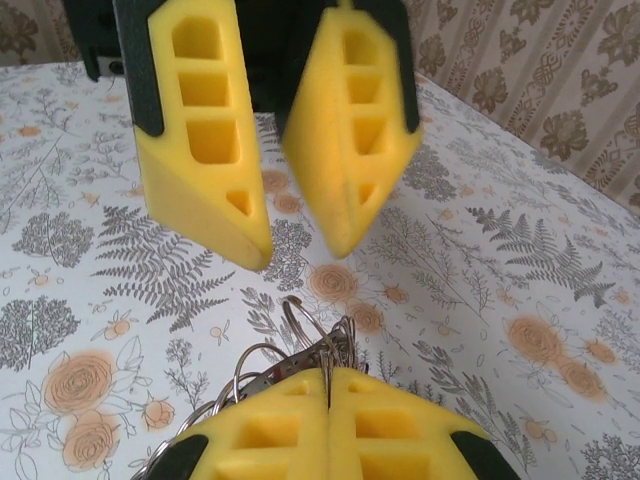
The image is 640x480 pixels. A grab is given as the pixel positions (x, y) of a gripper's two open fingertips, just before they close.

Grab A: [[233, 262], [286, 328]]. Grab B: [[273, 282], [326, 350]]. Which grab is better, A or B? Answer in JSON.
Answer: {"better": "B", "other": "slips"}

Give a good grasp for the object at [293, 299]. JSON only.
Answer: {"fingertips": [[271, 280], [332, 351]]}

